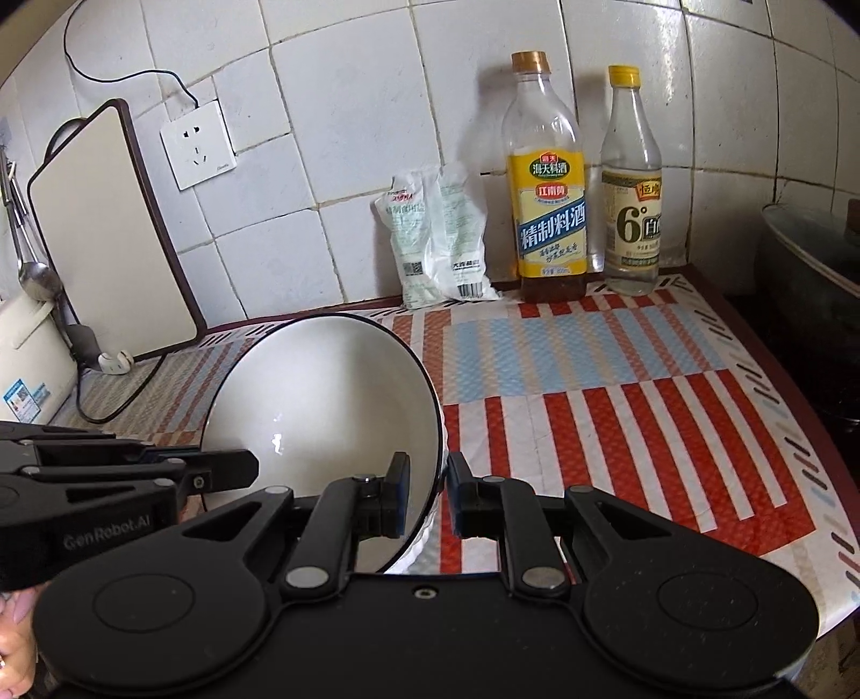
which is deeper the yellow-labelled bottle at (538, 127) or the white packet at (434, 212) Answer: It's the white packet.
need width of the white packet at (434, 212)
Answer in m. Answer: I'd estimate 0.099 m.
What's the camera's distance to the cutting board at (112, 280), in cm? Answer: Roughly 44.0 cm.
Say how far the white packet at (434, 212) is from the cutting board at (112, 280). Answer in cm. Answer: Roughly 46.6 cm in a straight line.
